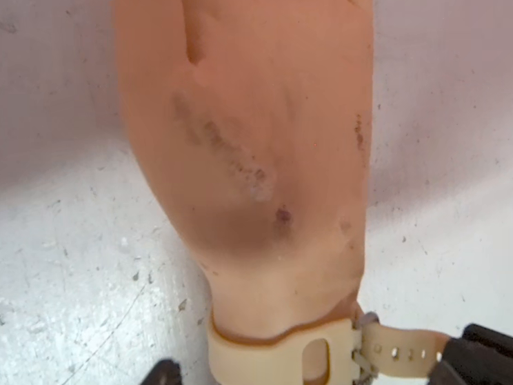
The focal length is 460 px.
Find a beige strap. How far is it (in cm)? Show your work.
Position in the image: (370, 347)
Edge pixels: (210, 365), (439, 358)
Size in pixels = √((439 - 210)² + (365 - 358)²) = 229 px
Physical size ≈ 7.1 cm
Depth = focal length · physical size / size in pixels = 460 · 7.1 / 229 = 14.3 cm
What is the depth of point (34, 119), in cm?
12.8
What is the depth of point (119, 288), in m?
0.147
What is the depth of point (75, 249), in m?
0.139
